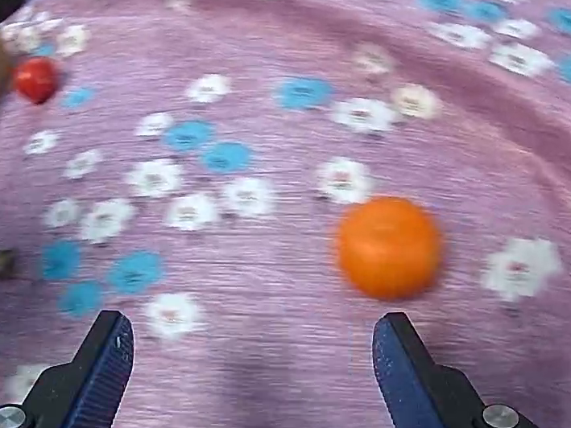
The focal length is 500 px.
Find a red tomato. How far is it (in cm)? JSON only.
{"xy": [37, 76], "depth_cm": 28.0}
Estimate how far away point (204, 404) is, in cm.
15.1
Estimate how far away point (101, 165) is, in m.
0.23
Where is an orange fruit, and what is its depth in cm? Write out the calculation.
Location: (386, 240)
Edges: (337, 248), (440, 248)
Size in the image = 440 - 337 = 103 px
Real size ≈ 3.2 cm
Depth = focal length · real size / size in the image = 500 · 3.2 / 103 = 15.5 cm
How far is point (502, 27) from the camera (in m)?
0.21
